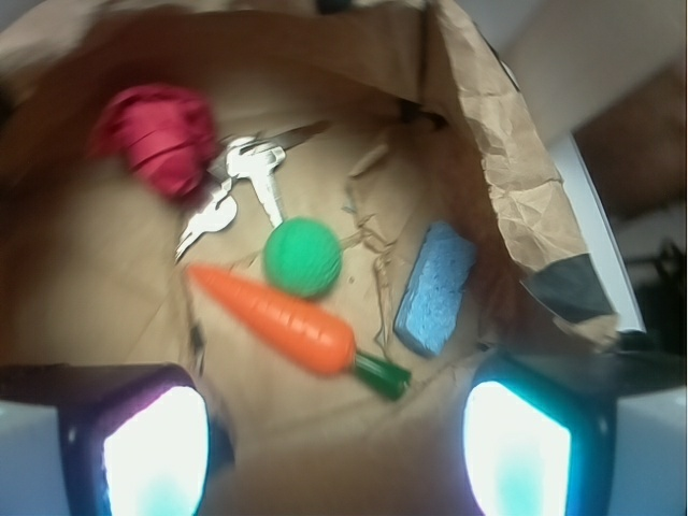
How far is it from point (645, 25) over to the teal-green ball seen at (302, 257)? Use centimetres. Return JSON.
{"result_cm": 19.8}
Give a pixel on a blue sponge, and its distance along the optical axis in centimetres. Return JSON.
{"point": [438, 288], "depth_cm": 19.3}
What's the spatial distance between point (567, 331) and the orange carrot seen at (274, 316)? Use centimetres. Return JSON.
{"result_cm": 12.7}
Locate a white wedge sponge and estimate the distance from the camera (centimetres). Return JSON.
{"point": null, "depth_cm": null}
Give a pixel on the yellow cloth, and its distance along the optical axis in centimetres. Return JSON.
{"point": null, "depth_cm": null}
